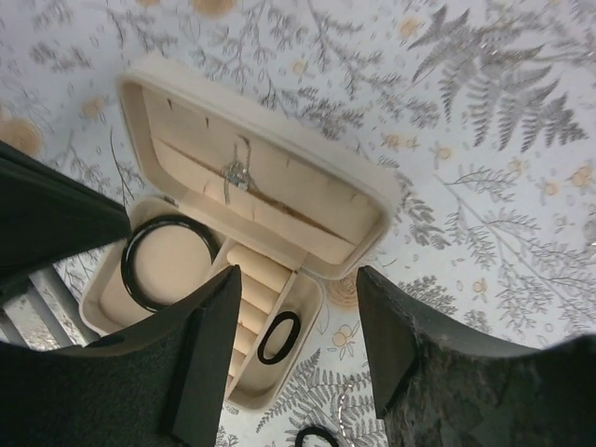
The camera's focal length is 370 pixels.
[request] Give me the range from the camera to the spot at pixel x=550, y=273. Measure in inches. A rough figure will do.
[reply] 11 in
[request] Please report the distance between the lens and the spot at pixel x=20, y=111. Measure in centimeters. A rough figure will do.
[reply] 30 cm
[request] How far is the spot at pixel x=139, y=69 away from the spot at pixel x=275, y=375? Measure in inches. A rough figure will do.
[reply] 9 in
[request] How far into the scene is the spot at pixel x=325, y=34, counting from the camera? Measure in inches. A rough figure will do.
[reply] 12 in
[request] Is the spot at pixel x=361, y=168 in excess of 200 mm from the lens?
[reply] no
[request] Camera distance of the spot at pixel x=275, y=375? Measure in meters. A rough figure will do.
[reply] 0.27 m
